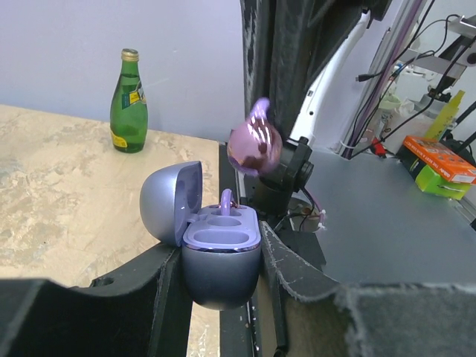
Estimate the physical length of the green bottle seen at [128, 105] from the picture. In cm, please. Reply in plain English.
About 18.7 cm.
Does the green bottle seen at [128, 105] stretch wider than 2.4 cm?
yes
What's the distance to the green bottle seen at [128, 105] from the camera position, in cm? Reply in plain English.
It's 51.4 cm away.
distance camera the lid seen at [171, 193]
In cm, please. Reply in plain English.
Somewhere near 9.4 cm.
